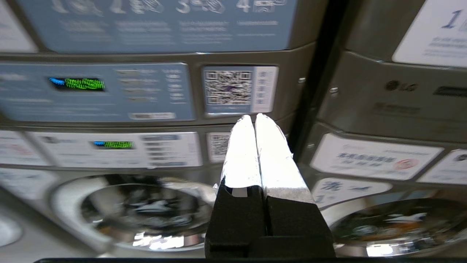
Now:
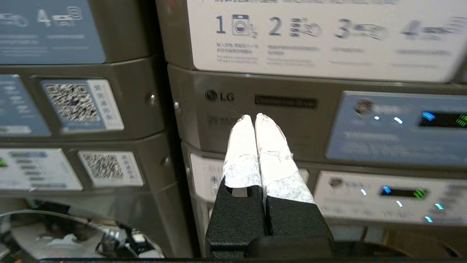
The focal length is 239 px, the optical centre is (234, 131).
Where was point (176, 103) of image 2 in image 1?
[334, 88]
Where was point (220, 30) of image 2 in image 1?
[447, 25]
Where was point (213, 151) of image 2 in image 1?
[359, 133]
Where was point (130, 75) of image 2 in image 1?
[298, 61]
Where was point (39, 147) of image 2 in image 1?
[175, 130]
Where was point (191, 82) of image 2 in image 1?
[376, 72]
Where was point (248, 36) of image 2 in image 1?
out of view
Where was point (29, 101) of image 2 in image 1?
[187, 89]
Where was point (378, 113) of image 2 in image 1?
out of view
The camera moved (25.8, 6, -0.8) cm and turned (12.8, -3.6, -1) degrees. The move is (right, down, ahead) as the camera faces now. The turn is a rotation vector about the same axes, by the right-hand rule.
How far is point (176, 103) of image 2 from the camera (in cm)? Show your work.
Match in image 1: (334, 88)
Lens distortion: small
Without the rotation = (334, 88) rotated by (-12.8, 3.6, 1) degrees = (351, 143)
Disparity in x = 351 - 176 = 175 px
Pixels from centre = 351 - 234 = 117 px
Depth = (focal length · move right - pixels from centre · move ahead) / disparity = (239 · 25.8 - 117 · (-0.8)) / 175 = (6166.2 - (-93.6)) / 175 = 6259.8 / 175 = 35.8 cm
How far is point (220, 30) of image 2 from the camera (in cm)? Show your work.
Match in image 1: (447, 25)
Lens distortion: small
Without the rotation = (447, 25) rotated by (-12.8, 3.6, 1) degrees = (460, 84)
Disparity in x = 460 - 220 = 240 px
Pixels from centre = 460 - 234 = 226 px
Depth = (focal length · move right - pixels from centre · move ahead) / disparity = (239 · 25.8 - 226 · (-0.8)) / 240 = (6166.2 - (-180.8)) / 240 = 6347 / 240 = 26.4 cm
